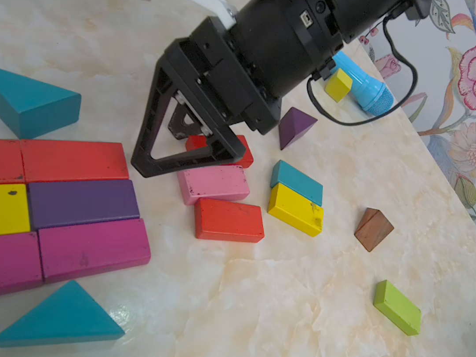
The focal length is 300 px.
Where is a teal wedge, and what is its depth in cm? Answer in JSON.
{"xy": [28, 95], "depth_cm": 18.9}
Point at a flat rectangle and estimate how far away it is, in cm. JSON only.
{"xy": [2, 214], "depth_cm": 16.9}
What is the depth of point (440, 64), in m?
0.602
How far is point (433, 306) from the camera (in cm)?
39.6
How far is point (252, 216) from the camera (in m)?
0.265
